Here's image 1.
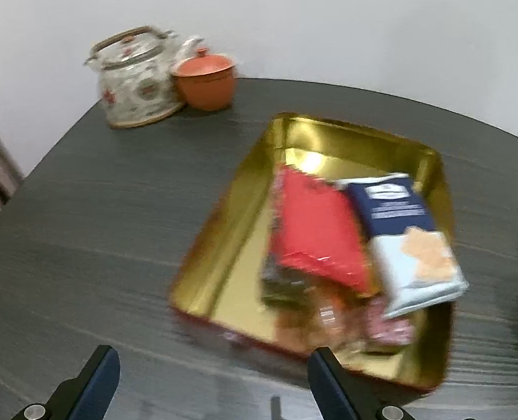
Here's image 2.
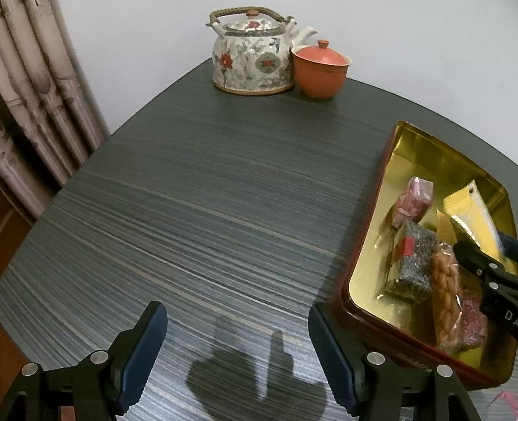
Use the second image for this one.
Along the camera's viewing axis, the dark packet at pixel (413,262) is 16.9cm out.
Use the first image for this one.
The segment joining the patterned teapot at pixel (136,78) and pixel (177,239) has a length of 24.6cm.
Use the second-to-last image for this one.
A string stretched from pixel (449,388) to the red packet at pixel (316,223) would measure 15.9cm.
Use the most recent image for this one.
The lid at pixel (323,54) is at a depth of 30.4cm.
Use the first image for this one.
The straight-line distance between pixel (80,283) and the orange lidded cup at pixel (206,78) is 28.5cm.
